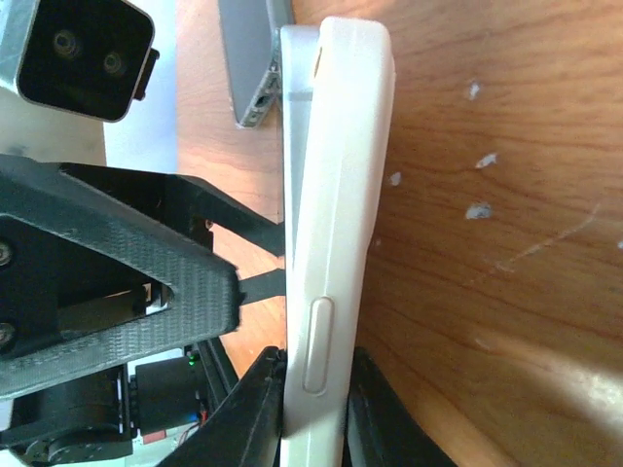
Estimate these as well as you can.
<question>Based on this photo, what's the distance between pixel <19, 123> and pixel <552, 311>? Answer in m. Round it. Number only.</question>
<answer>0.16</answer>
<question>I'd like to know which is nearer the camera: pixel <19, 123> or pixel <211, 282>.</question>
<answer>pixel <211, 282></answer>
<question>Guess how far pixel <355, 274> is from the lens. Answer in m. Round it. Number only.</question>
<answer>0.06</answer>
<question>Of pixel <552, 311> and pixel <70, 405>, which sits deeper in the scene?</question>
<answer>pixel <70, 405></answer>
<question>Work out how far pixel <568, 221> is from the camera's viewpoint. Answer in m. Round it. Number only.</question>
<answer>0.07</answer>
<question>distance from camera to pixel <18, 233>? Answer in m. Round it. Number only.</question>
<answer>0.10</answer>
